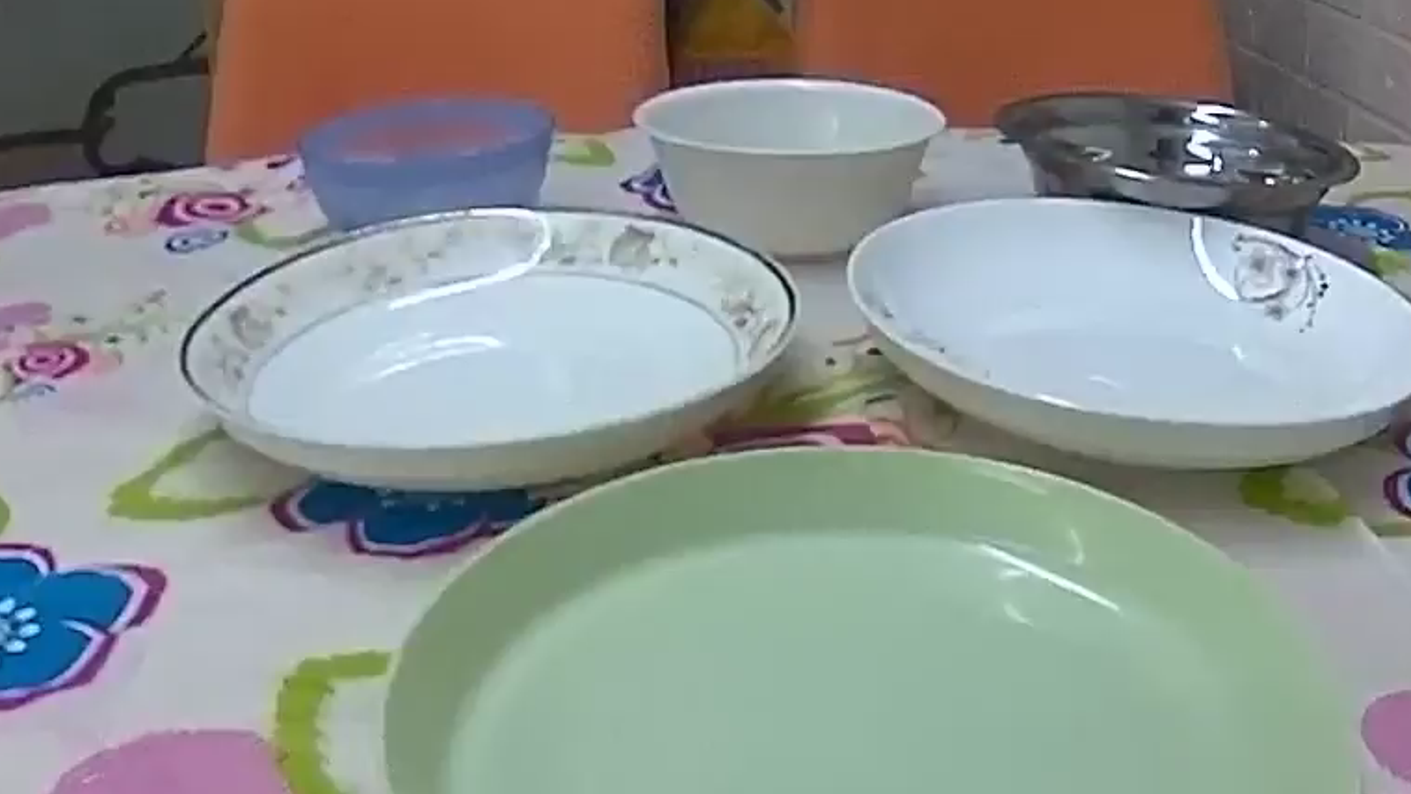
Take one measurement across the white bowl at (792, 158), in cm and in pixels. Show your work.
Real size ≈ 9.4 cm
Edges: (659, 171), (921, 171)
Apparent size = 921 - 659 = 262 px
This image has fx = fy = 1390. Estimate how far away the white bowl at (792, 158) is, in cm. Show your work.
Depth = focal length · real size / apparent size = 1390 · 9.4 / 262 = 49.9 cm
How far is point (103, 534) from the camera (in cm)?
34.0
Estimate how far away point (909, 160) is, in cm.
48.1
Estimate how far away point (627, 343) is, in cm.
42.3
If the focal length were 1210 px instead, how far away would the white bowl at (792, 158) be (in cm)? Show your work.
Depth = focal length · real size / apparent size = 1210 · 9.4 / 262 = 43.4 cm
